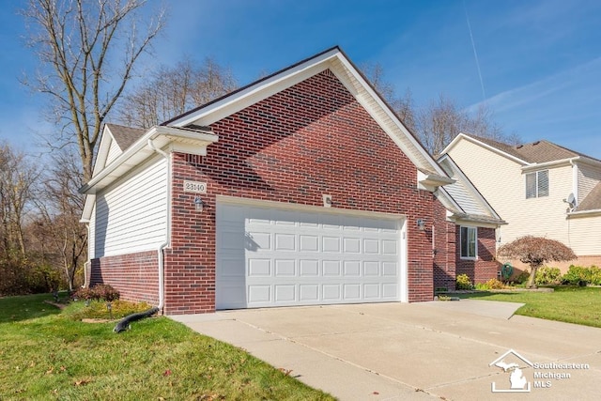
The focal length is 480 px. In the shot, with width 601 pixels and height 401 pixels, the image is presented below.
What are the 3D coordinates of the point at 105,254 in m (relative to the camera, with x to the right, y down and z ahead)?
(-6.08, 1.70, 15.06)

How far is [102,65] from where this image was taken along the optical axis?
26297mm

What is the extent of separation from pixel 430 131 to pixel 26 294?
3104 centimetres

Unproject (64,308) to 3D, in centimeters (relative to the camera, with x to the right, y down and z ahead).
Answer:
(-569, 260, 1163)

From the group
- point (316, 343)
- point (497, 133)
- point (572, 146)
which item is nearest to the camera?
point (316, 343)

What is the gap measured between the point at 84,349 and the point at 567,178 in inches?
1015

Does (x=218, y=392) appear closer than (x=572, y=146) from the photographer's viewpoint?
Yes

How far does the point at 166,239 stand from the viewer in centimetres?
960

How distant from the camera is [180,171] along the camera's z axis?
384 inches

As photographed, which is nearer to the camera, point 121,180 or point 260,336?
point 260,336

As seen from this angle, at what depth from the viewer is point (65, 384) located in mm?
5262

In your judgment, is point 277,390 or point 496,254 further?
point 496,254

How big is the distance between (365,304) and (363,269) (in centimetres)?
93

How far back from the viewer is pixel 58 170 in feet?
88.3

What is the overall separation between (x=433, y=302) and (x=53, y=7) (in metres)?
23.6

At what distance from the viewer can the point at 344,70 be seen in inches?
498

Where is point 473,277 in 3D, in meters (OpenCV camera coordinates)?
(7.62, 3.39, 21.22)

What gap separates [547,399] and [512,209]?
25.2 metres

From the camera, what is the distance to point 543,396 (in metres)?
4.91

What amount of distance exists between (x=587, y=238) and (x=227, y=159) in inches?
862

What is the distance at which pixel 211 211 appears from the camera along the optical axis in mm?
10070

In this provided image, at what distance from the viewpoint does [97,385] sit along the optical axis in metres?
5.18

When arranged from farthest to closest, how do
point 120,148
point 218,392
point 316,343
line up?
point 120,148
point 316,343
point 218,392
